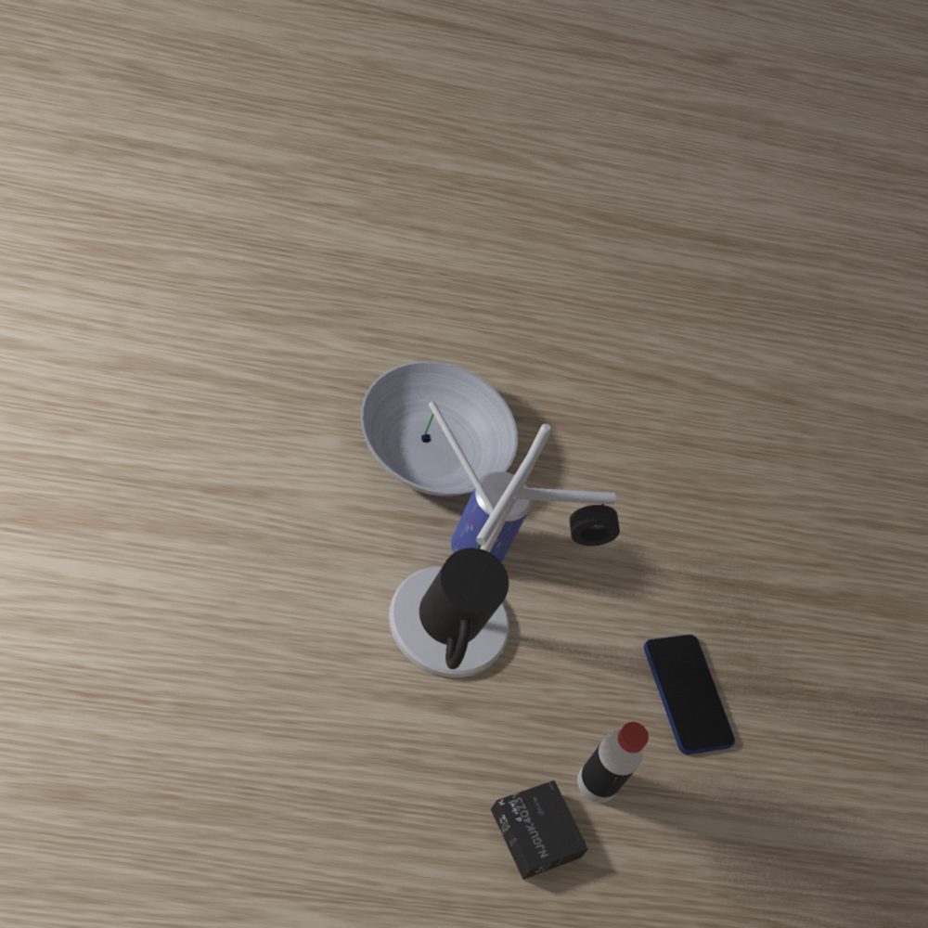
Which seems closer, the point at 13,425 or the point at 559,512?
the point at 13,425

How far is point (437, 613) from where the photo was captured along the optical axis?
5.146 feet

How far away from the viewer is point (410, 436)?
6.613ft

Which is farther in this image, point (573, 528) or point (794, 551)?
point (794, 551)

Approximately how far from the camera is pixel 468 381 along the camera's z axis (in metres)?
2.04

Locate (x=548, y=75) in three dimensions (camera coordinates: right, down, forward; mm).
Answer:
(127, -579, 2462)

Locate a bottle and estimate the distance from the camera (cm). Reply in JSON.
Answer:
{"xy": [612, 763], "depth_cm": 173.4}

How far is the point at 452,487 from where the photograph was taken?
197.7 cm

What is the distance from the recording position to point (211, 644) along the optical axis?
1.79 metres

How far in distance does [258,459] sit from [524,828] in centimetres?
53.7

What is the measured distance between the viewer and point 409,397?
2.03m

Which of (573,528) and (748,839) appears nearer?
(573,528)

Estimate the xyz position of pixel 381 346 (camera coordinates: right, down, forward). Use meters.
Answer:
(-0.104, -0.149, 2.089)

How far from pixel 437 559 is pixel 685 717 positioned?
0.34m

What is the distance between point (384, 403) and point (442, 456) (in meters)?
0.10

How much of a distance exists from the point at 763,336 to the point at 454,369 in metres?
0.49

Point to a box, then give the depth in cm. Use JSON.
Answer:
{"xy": [538, 829], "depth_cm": 174.0}

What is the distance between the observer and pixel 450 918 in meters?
1.69

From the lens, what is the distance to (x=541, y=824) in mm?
1744
